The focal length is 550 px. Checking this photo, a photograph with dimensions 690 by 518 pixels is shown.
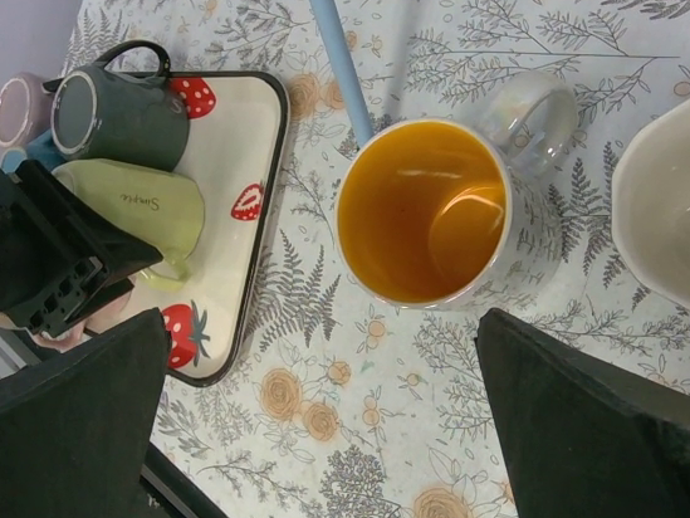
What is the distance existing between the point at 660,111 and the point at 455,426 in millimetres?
220

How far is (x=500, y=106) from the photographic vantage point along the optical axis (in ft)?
0.793

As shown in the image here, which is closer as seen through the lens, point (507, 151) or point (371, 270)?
point (507, 151)

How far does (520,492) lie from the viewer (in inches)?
4.69

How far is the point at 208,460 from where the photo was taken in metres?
0.453

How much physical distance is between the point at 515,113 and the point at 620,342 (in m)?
0.149

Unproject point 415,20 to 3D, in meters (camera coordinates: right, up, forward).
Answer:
(0.050, 0.172, 0.390)

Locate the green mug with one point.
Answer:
[131,201]

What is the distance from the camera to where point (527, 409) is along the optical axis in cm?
11.4

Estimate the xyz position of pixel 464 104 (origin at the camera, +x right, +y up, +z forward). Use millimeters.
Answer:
(80, 103, 365)

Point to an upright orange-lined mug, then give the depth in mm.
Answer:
(424, 210), 337 mm

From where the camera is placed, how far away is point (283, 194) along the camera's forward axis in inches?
17.27

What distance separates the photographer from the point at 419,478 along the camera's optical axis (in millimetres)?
356

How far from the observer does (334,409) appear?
394 millimetres

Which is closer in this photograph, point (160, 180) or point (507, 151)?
point (507, 151)

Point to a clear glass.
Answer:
(534, 113)

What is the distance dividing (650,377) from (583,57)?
18.9 centimetres

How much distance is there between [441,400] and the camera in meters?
0.354

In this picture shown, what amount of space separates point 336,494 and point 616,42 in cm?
34.4

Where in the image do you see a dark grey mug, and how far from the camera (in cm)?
(116,113), 44.0 cm

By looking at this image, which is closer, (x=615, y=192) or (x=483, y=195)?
(x=615, y=192)
